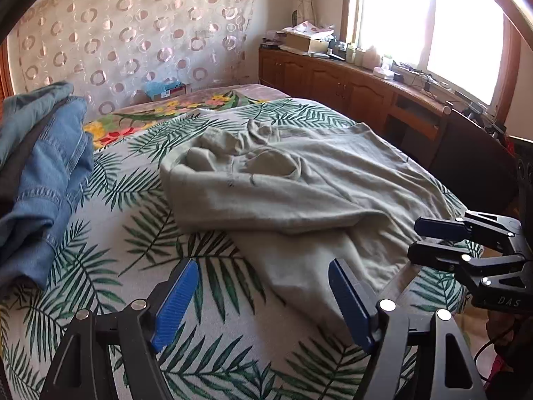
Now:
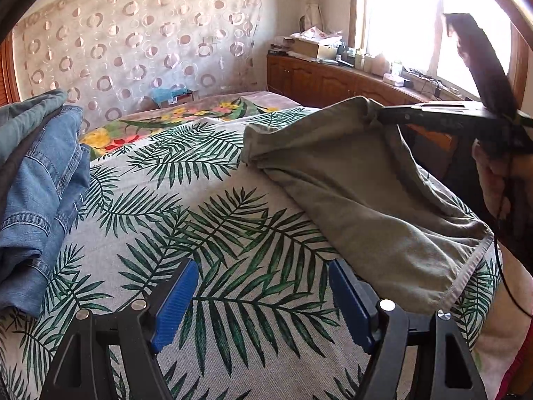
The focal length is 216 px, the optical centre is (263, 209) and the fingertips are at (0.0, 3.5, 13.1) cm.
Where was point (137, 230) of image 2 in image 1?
[140, 204]
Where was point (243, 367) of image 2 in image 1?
[235, 314]
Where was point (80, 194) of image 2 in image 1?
[85, 177]
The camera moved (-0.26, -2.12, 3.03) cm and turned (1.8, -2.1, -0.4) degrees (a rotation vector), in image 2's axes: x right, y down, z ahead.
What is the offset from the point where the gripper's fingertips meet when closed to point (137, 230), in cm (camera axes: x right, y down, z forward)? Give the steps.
In image 1: (140, 204)
Lens distortion: too large to triangulate
Estimated depth ≈ 19.3 cm
Right of the camera ≈ -12.9 cm
Down from the camera ≈ 2.2 cm
From the fingertips = (right, down, depth) − fingertips = (-12.9, 2.2, 19.3) − (0.0, 3.5, 13.1) = (-12.9, -1.3, 6.2) cm
If I closed now, would that point be between the fingertips? no
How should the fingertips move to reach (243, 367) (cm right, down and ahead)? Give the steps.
In image 1: (235, 314)
Lens distortion: too large to triangulate
Estimated depth ≈ 11.3 cm
Right of the camera ≈ -1.3 cm
Down from the camera ≈ 10.3 cm
From the fingertips = (right, down, depth) − fingertips = (-1.3, 10.3, 11.3) − (0.0, 3.5, 13.1) = (-1.3, 6.8, -1.8) cm
If I closed now, would that point be between the fingertips? no
